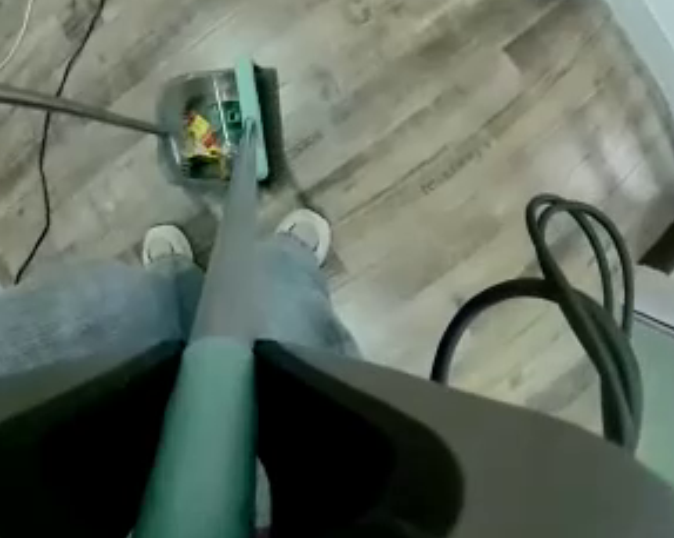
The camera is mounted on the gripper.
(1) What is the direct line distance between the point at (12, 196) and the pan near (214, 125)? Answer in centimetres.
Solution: 63.8
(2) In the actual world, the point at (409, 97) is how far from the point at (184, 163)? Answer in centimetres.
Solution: 50.2
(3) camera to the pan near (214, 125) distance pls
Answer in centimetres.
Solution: 65.4
